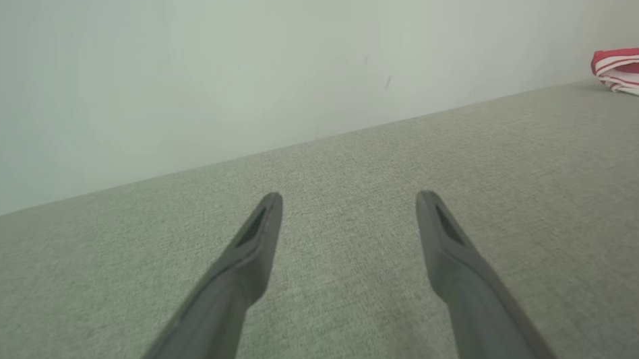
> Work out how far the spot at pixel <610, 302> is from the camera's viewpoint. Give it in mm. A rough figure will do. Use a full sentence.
The range from the camera to the spot at pixel <610, 302> is 120 mm.
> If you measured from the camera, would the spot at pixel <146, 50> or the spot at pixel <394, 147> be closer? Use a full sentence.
Of the spot at pixel <146, 50> and the spot at pixel <394, 147>, nearest the camera position is the spot at pixel <394, 147>.
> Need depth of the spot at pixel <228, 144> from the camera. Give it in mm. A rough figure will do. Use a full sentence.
Relative to the camera, the spot at pixel <228, 144> sits at a depth of 478 mm.
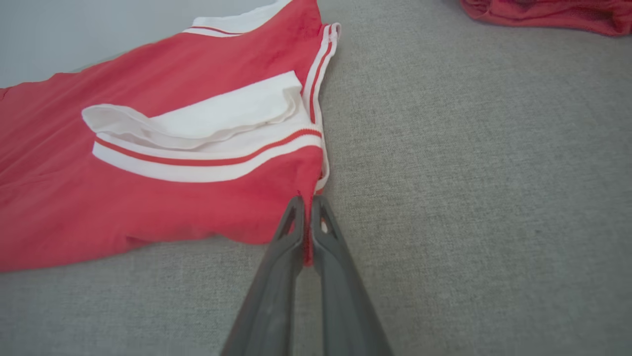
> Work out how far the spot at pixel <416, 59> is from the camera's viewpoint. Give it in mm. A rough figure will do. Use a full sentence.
The range from the camera to the spot at pixel <416, 59> is 173 mm.
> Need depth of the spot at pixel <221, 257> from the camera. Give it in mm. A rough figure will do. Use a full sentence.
Relative to the camera, the spot at pixel <221, 257> sits at a depth of 127 mm.
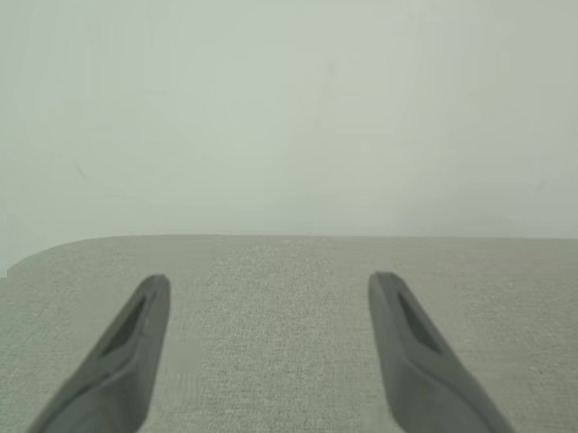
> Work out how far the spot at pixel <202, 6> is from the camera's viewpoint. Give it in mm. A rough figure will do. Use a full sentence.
The range from the camera to the spot at pixel <202, 6> is 579 mm.
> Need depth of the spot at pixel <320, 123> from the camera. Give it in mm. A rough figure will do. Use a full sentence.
Relative to the camera, the spot at pixel <320, 123> sits at a depth of 617 mm.
